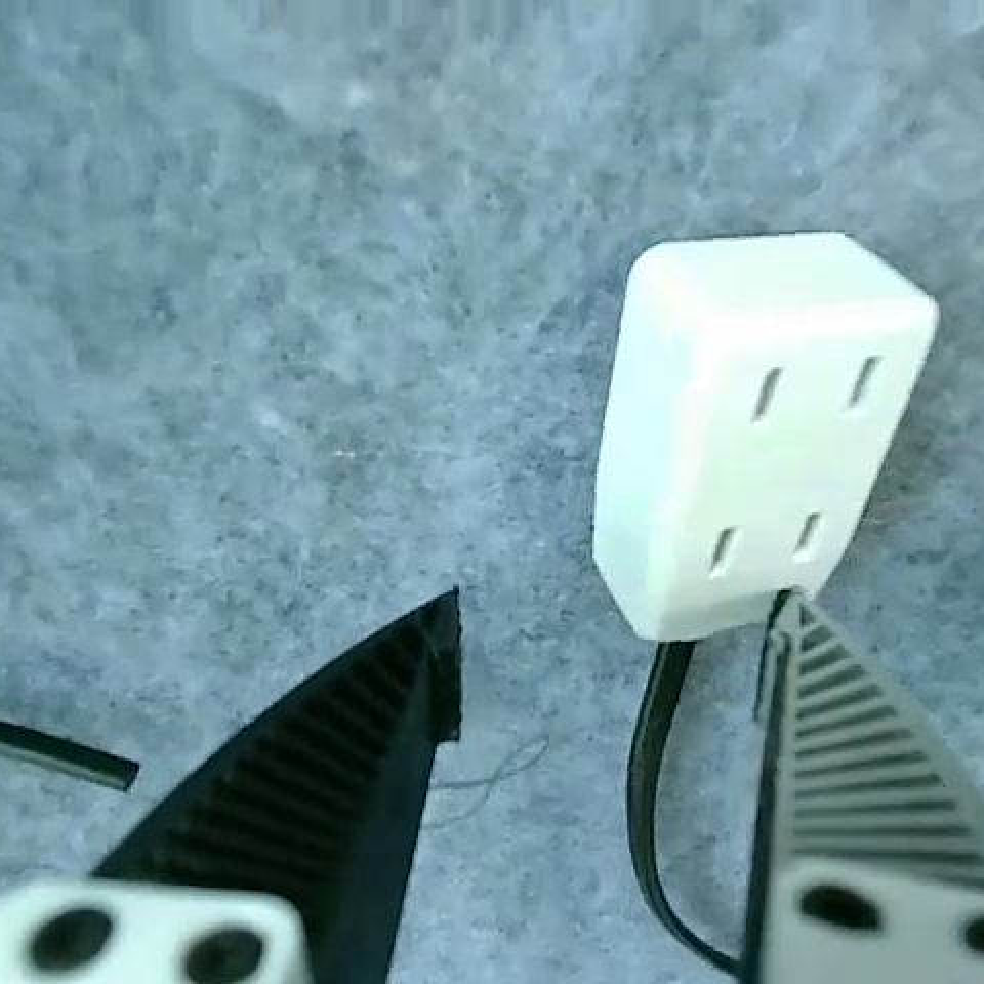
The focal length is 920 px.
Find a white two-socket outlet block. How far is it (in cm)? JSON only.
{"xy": [769, 349], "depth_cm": 9.4}
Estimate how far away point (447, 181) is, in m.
0.101
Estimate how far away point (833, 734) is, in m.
0.097
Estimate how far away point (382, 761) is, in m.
0.099
